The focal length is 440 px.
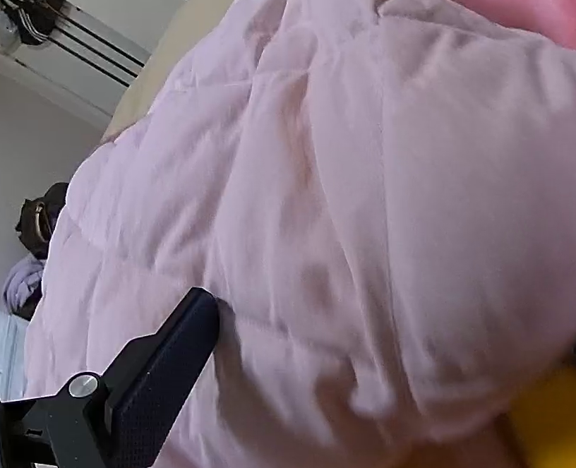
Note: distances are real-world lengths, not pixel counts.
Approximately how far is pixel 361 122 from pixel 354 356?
50 mm

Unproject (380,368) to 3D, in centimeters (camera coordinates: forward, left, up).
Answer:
(8.5, -1.8, -2.8)

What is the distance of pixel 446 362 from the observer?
0.255 feet

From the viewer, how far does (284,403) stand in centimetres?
10.1

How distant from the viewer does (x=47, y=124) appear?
9.554ft

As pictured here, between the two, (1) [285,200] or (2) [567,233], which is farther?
(1) [285,200]

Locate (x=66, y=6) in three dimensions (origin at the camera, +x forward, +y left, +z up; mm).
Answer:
(2570, 1738, 1533)

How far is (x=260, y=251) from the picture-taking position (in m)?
0.106

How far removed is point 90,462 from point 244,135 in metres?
0.095

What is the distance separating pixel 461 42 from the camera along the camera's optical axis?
0.081 metres

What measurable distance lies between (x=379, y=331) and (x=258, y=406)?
0.043 metres

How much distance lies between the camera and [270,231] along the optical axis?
105 millimetres

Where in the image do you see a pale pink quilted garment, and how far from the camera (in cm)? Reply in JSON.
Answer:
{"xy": [369, 205], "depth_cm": 8.5}

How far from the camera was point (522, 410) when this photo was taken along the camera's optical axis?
11.5cm

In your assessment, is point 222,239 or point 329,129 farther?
point 222,239

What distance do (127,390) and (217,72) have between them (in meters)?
0.118

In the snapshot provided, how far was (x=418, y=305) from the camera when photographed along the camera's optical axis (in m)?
0.077

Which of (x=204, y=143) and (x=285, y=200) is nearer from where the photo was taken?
(x=285, y=200)
